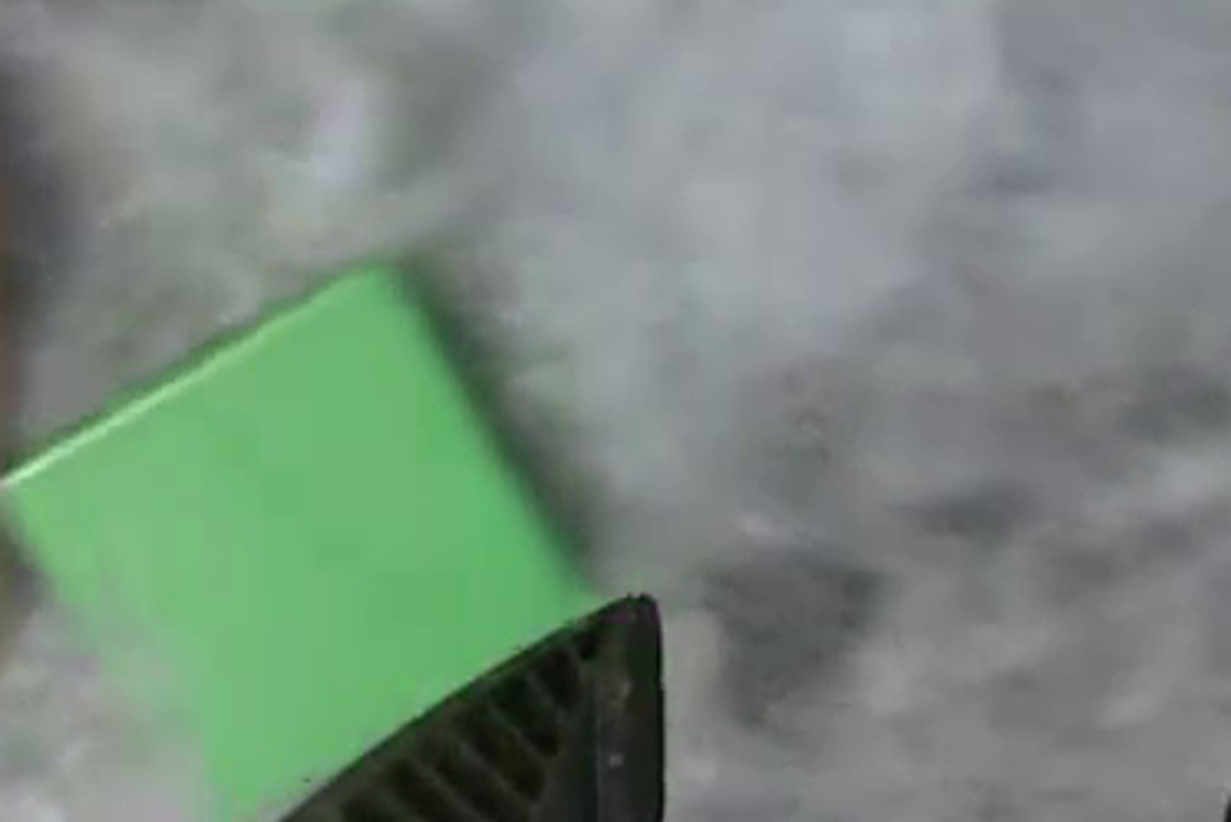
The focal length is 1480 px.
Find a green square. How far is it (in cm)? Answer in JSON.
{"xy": [288, 529], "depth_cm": 12.4}
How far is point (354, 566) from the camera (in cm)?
12.6
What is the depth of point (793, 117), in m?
0.128
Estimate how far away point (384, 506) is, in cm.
12.5
